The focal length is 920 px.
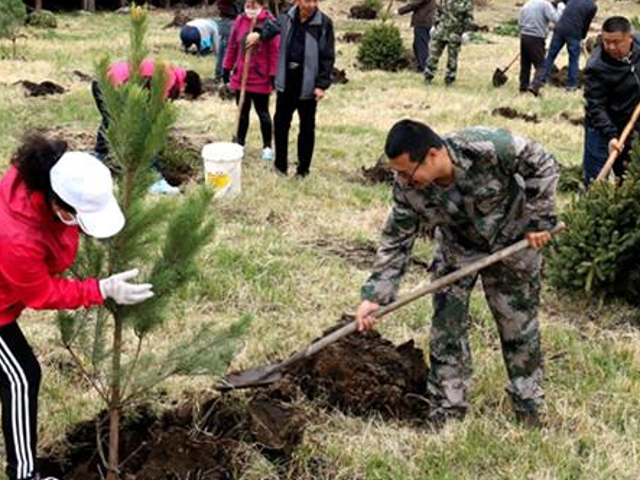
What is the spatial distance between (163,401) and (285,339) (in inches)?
37.1

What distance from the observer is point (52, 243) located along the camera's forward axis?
3.06m

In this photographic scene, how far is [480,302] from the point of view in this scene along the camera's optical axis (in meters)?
5.66

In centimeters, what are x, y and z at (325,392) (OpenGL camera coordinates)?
(3, -72, -438)

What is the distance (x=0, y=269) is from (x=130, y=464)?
3.92 feet

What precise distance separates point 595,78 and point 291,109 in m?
2.49

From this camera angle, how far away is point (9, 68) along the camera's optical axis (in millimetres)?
12343

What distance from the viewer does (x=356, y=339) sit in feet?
15.7

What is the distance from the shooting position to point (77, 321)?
3547 millimetres

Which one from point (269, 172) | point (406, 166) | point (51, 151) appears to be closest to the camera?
point (51, 151)

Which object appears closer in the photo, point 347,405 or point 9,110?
point 347,405

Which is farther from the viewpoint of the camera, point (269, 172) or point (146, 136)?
point (269, 172)

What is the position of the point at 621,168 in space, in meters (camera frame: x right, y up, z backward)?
(2.31, 0.55, -7.08)

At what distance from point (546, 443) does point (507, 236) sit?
916 millimetres

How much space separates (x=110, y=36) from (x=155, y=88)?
1443 centimetres

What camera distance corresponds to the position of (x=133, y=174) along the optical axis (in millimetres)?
3241

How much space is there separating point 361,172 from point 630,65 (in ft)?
8.82

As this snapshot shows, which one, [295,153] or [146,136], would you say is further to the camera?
[295,153]

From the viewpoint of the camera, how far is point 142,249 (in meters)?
3.32

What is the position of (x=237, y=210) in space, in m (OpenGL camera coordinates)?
(-0.65, 0.23, -7.23)

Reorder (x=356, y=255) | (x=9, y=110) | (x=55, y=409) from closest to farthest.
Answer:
(x=55, y=409) < (x=356, y=255) < (x=9, y=110)

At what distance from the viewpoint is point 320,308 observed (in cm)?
547

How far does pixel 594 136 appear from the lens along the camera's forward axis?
7.14 meters
